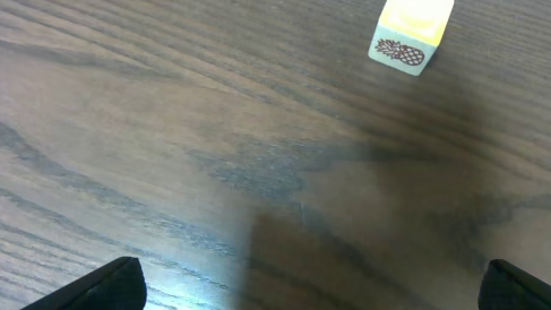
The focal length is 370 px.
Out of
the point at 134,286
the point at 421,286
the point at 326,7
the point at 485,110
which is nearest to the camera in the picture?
the point at 134,286

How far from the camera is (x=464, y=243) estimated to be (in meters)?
0.164

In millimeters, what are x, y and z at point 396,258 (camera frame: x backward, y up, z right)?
(-165, -47, 56)

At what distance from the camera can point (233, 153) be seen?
0.600 ft

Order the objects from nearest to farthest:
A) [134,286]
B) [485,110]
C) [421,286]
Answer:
[134,286] < [421,286] < [485,110]

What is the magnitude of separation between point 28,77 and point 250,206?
0.445 ft

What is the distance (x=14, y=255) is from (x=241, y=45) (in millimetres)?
145

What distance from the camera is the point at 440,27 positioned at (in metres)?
0.161

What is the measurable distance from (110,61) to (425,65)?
6.44 inches

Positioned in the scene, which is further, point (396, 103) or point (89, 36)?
point (89, 36)

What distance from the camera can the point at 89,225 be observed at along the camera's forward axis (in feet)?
0.584

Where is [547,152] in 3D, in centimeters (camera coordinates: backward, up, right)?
(-17.3, 0.1, 13.8)

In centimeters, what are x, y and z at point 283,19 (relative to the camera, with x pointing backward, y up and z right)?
(-20.2, 7.5, 0.5)

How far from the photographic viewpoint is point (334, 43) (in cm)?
19.6

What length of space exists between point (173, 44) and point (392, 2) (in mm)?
115

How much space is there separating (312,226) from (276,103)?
6.5 cm

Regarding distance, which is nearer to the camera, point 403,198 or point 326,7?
point 403,198

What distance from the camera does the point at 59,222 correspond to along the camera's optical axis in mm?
179

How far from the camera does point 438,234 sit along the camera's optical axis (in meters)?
0.166

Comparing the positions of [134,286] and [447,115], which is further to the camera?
[447,115]

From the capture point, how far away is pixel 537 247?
161mm

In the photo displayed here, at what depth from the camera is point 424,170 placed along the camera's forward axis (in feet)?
0.572
